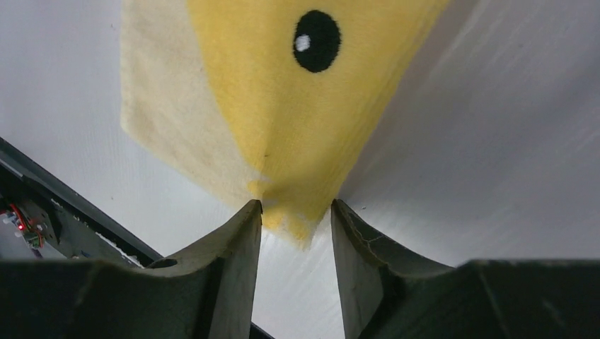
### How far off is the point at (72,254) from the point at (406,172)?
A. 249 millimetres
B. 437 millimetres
B

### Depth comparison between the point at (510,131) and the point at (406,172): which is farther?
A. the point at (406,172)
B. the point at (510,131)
A

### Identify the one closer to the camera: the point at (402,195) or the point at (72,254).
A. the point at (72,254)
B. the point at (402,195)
B

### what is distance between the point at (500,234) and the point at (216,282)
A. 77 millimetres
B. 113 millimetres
B

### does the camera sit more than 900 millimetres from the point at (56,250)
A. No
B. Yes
A

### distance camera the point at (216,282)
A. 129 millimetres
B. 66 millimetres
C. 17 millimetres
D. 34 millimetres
B

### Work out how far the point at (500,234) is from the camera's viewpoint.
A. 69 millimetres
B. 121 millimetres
B

